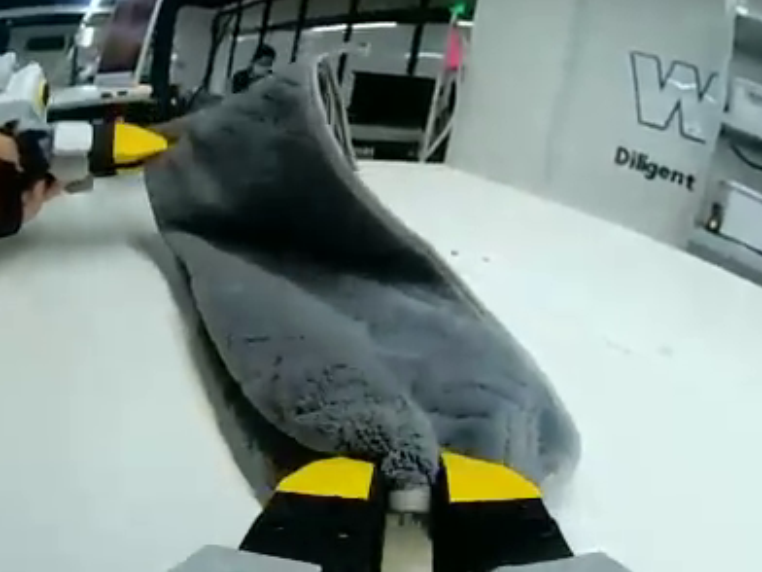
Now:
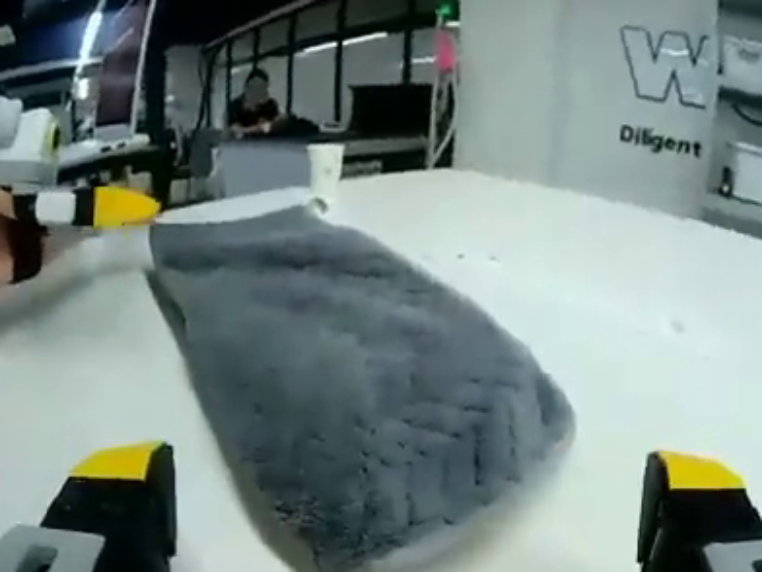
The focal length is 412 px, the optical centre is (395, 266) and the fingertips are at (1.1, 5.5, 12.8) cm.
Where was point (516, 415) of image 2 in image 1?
[514, 434]
